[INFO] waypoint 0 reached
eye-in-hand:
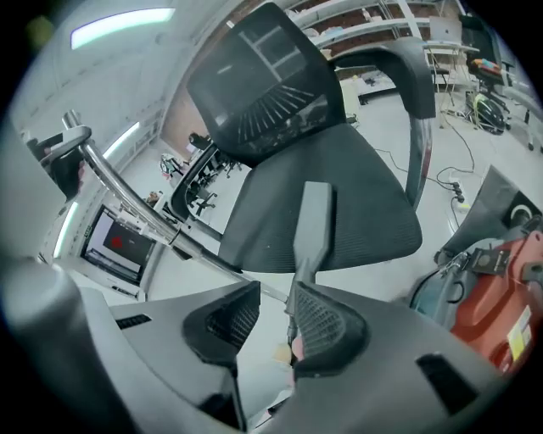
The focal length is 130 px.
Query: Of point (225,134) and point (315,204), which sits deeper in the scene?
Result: point (225,134)
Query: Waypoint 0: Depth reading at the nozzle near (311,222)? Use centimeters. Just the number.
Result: 21.5
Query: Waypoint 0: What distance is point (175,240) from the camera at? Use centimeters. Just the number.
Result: 20.5
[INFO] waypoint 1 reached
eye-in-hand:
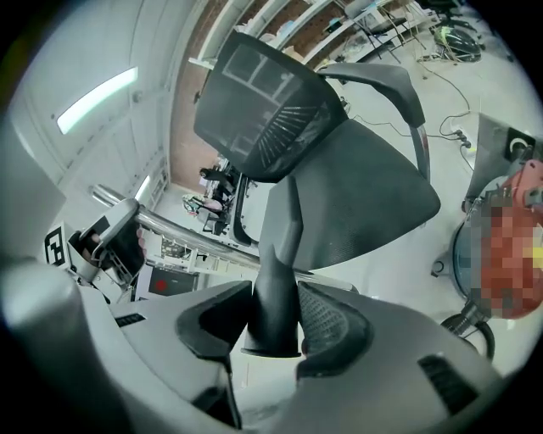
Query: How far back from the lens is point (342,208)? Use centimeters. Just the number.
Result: 33.3
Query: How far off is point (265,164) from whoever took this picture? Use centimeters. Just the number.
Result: 55.4
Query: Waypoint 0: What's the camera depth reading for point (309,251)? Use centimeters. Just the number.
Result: 19.3
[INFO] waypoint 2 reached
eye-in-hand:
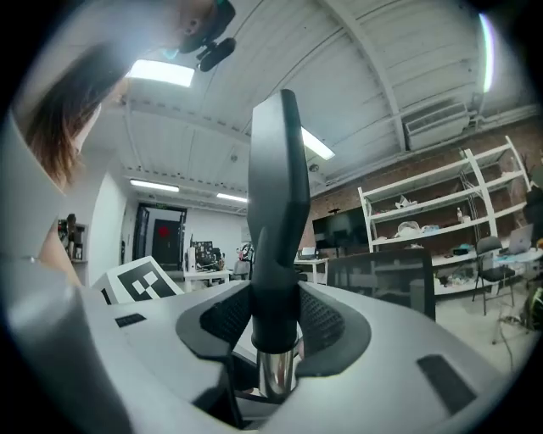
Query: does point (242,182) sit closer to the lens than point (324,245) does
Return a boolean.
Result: False
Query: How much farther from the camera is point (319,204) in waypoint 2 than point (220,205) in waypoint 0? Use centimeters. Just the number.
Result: 156.9
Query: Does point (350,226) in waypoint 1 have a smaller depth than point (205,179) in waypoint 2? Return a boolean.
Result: True
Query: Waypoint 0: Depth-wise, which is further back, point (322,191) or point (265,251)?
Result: point (265,251)
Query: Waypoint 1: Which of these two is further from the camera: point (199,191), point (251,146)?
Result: point (199,191)
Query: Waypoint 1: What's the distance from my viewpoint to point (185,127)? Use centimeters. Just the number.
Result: 255.3
